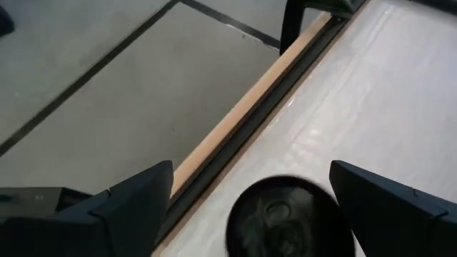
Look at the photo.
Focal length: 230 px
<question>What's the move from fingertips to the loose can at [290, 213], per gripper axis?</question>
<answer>14 mm to the right, 9 mm down and 19 mm back.</answer>
